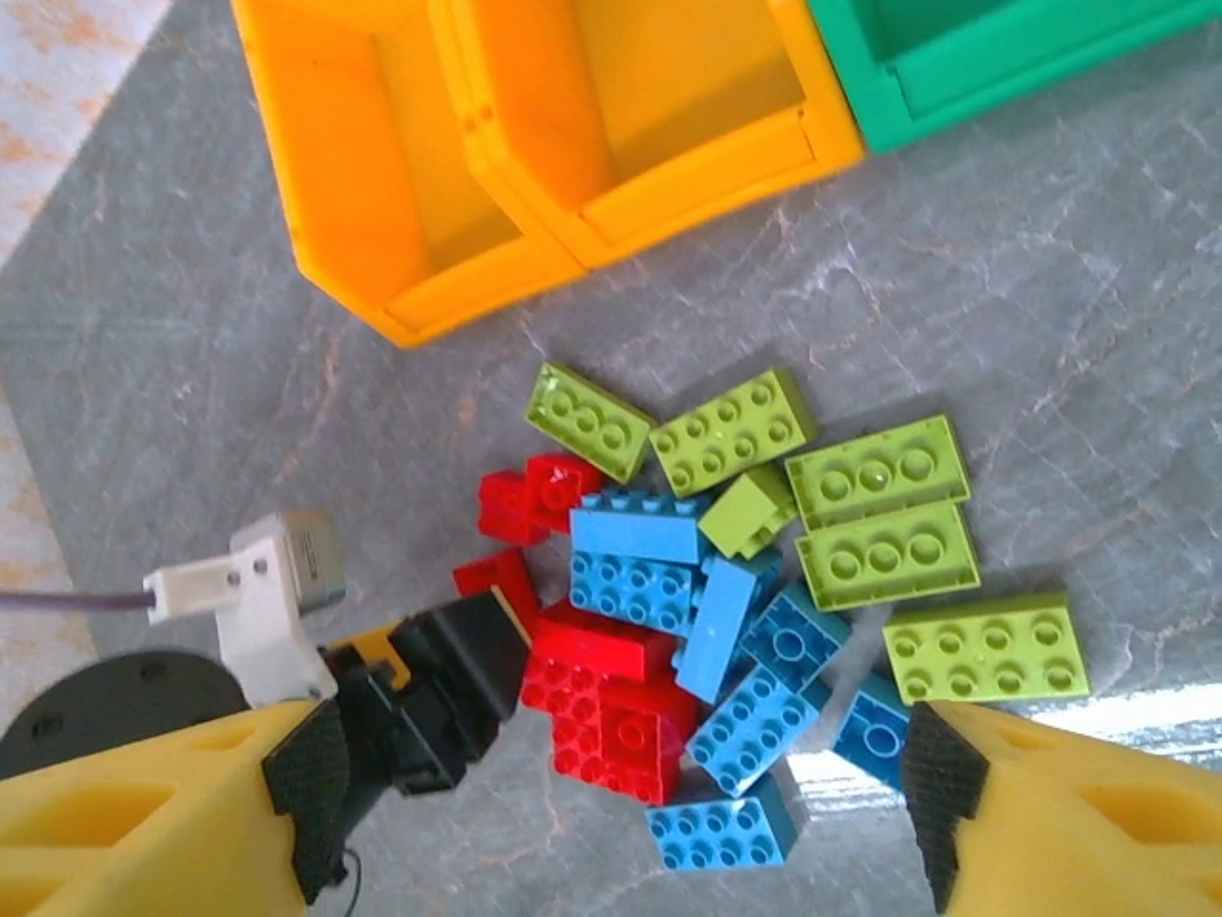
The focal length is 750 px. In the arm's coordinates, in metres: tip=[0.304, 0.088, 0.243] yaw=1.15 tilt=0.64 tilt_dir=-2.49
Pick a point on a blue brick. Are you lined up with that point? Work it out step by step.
Blue brick: at (791, 639)
Spot straight below the gripper: (945, 466)
Offset right in the picture ~ -0.054 m
Offset up in the picture ~ -0.077 m
Picture right, in the arm's axes = (cos(yaw), sin(yaw)) = (cos(1.15), sin(1.15)) = (0.408, 0.913)
Picture up, in the arm's axes = (-sin(yaw), cos(yaw)) = (-0.913, 0.408)
Move = offset right * picture right + offset up * picture up = -0.054 * (0.408, 0.913) + (-0.077) * (-0.913, 0.408) = (0.048, -0.081) m
New position = tip + move = (0.304, 0.088) + (0.048, -0.081) = (0.352, 0.007) m
Distance to move = sqrt(0.048**2 + (-0.081)**2) = 0.094 m
Lined up (within 0.02 m)? 0.094 >= 0.02, so no
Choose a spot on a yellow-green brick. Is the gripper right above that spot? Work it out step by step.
Yellow-green brick: at (1012, 648)
Spot straight below the gripper: (945, 466)
Offset right in the picture ~ 0.028 m
Offset up in the picture ~ -0.062 m
Picture right, in the arm's axes = (cos(yaw), sin(yaw)) = (cos(1.15), sin(1.15)) = (0.408, 0.913)
Picture up, in the arm's axes = (-sin(yaw), cos(yaw)) = (-0.913, 0.408)
Move = offset right * picture right + offset up * picture up = 0.028 * (0.408, 0.913) + (-0.062) * (-0.913, 0.408) = (0.068, 0.000) m
New position = tip + move = (0.304, 0.088) + (0.068, 0.000) = (0.372, 0.088) m
Distance to move = sqrt(0.068**2 + 0.000**2) = 0.068 m
Lined up (within 0.02 m)? 0.068 >= 0.02, so no
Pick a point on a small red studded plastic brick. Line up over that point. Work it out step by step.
Small red studded plastic brick: at (558, 476)
Spot straight below the gripper: (945, 466)
Offset right in the picture ~ -0.169 m
Offset up in the picture ~ -0.020 m
Picture right, in the arm's axes = (cos(yaw), sin(yaw)) = (cos(1.15), sin(1.15)) = (0.408, 0.913)
Picture up, in the arm's axes = (-sin(yaw), cos(yaw)) = (-0.913, 0.408)
Move = offset right * picture right + offset up * picture up = -0.169 * (0.408, 0.913) + (-0.020) * (-0.913, 0.408) = (-0.051, -0.162) m
New position = tip + move = (0.304, 0.088) + (-0.051, -0.162) = (0.253, -0.074) m
Distance to move = sqrt((-0.051)**2 + (-0.162)**2) = 0.170 m
Lined up before the move (within 0.02 m)? 0.170 >= 0.02, so no
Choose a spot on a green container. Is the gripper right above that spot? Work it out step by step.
Green container: at (923, 65)
Spot straight below the gripper: (945, 466)
Offset right in the picture ~ -0.007 m
Offset up in the picture ~ 0.129 m
Picture right, in the arm's axes = (cos(yaw), sin(yaw)) = (cos(1.15), sin(1.15)) = (0.408, 0.913)
Picture up, in the arm's axes = (-sin(yaw), cos(yaw)) = (-0.913, 0.408)
Move = offset right * picture right + offset up * picture up = -0.007 * (0.408, 0.913) + 0.129 * (-0.913, 0.408) = (-0.121, 0.046) m
New position = tip + move = (0.304, 0.088) + (-0.121, 0.046) = (0.183, 0.134) m
Distance to move = sqrt((-0.121)**2 + 0.046**2) = 0.129 m
Lined up (within 0.02 m)? 0.129 >= 0.02, so no
